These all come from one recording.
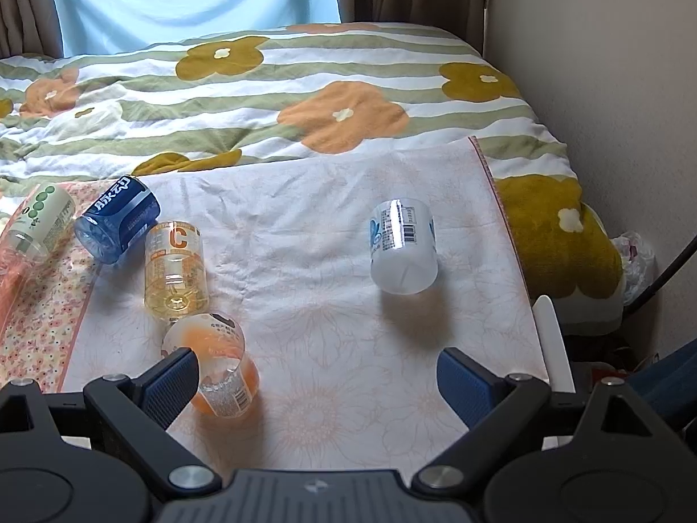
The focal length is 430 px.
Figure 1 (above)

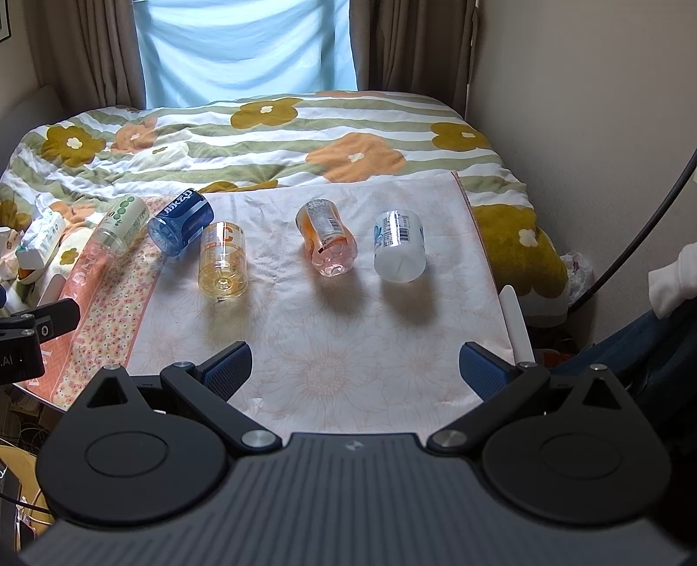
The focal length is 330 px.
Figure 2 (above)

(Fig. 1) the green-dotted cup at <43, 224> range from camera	0.416 m.
